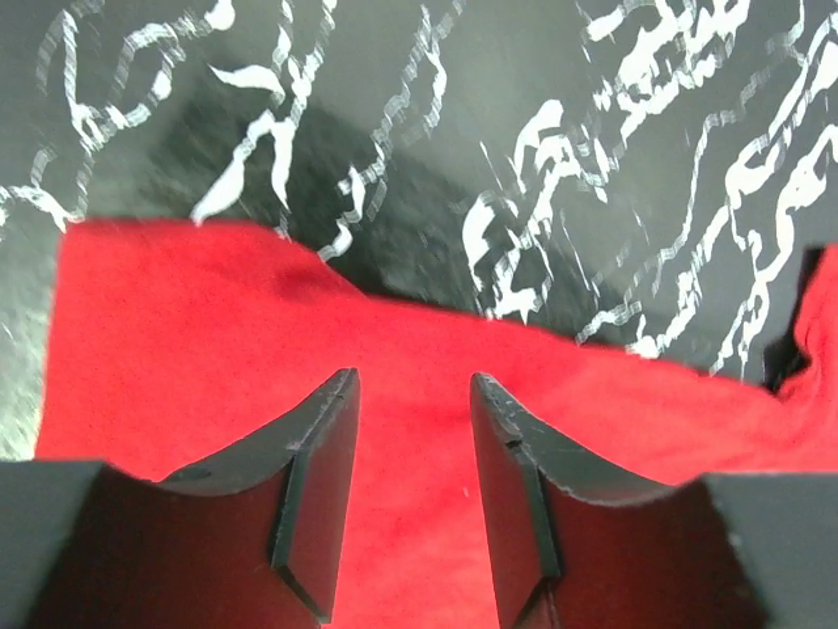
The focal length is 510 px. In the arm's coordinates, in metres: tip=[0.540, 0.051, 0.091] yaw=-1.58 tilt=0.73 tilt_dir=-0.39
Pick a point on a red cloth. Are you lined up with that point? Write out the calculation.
Red cloth: pixel (193, 333)
Spot straight below the gripper: (361, 331)
Offset right in the image ≈ -0.066 m
Offset up in the image ≈ 0.003 m
Image right, in the arm's axes = (cos(yaw), sin(yaw)) = (cos(-1.58), sin(-1.58)) = (-0.009, -1.000)
Image up, in the arm's axes = (-sin(yaw), cos(yaw)) = (1.000, -0.009)
Move = offset right * image right + offset up * image up = -0.066 * (-0.009, -1.000) + 0.003 * (1.000, -0.009) = (0.004, 0.066) m
Goal = tip + move = (0.540, 0.051) + (0.004, 0.066) = (0.544, 0.117) m
Distance to move = sqrt(0.004^2 + 0.066^2) = 0.066 m
Lined up (within 0.02 m)? 0.066 >= 0.02, so no
